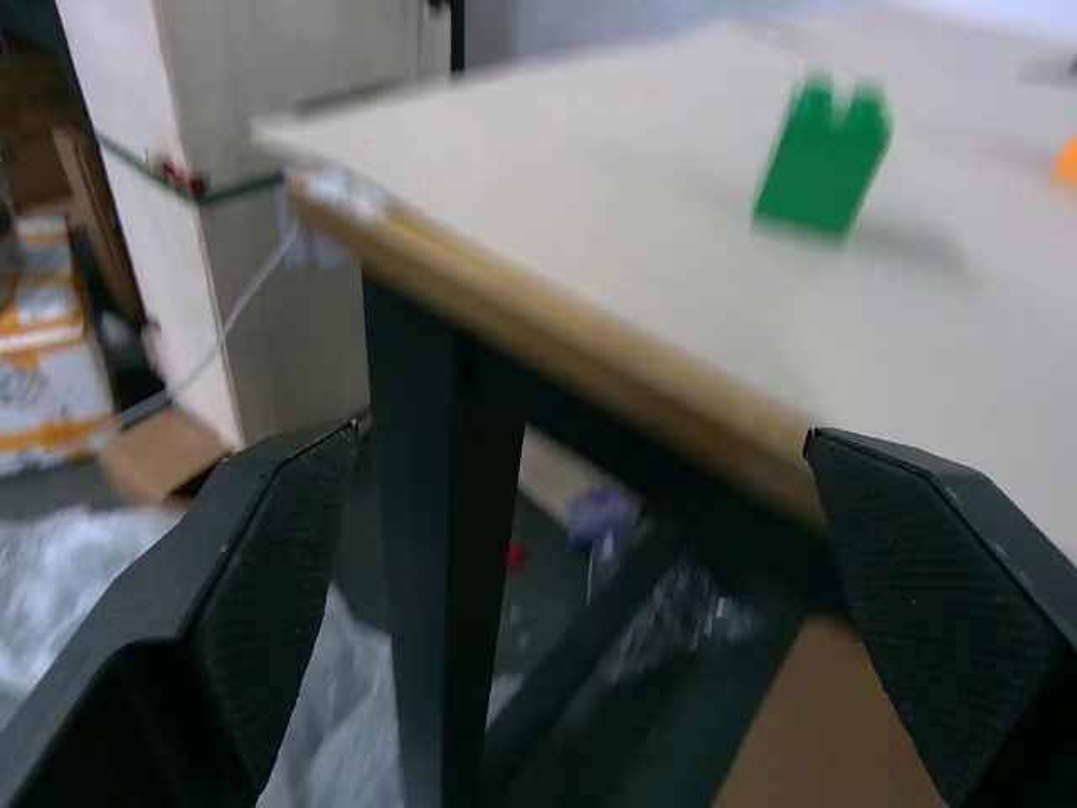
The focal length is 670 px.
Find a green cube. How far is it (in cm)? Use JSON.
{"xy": [823, 155], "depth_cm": 22.3}
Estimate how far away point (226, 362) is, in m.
0.936
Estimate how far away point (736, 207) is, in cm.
25.0
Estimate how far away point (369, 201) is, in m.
0.236
